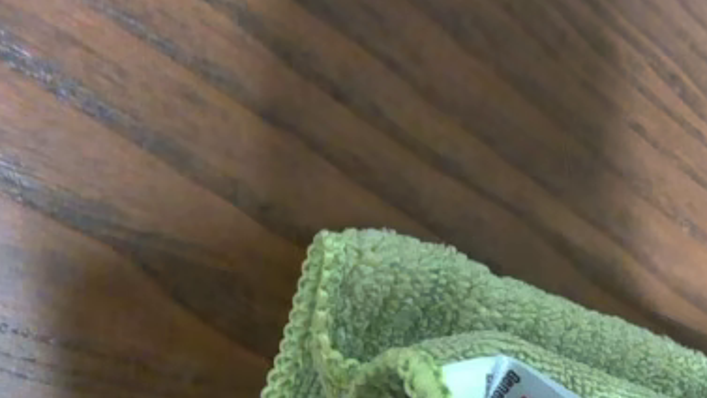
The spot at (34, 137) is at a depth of 9.2 centimeters.
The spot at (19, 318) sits 9.4 centimeters from the camera.
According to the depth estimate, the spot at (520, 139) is 12.1 centimeters from the camera.
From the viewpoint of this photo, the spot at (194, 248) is 10.1 centimeters away.
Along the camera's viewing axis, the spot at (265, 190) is 10.4 centimeters out.
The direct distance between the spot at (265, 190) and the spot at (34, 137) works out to 3.3 centimeters.
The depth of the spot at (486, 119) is 11.8 centimeters.
